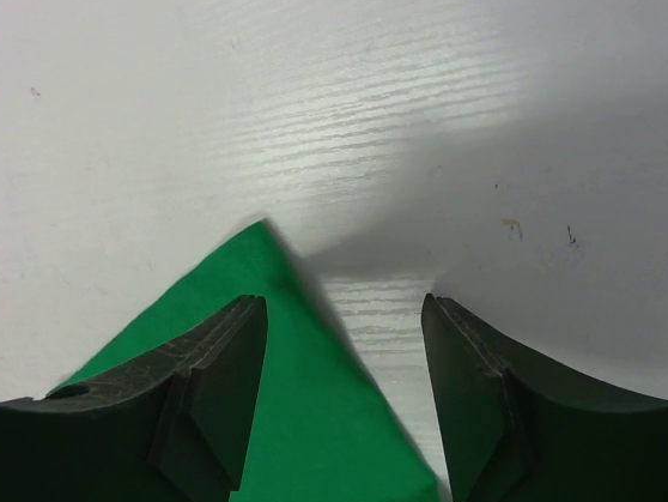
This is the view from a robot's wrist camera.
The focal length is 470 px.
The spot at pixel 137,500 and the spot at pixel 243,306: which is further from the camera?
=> The spot at pixel 243,306
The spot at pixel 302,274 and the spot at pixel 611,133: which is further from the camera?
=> The spot at pixel 302,274
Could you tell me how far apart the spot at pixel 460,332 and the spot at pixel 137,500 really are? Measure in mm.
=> 70 millimeters
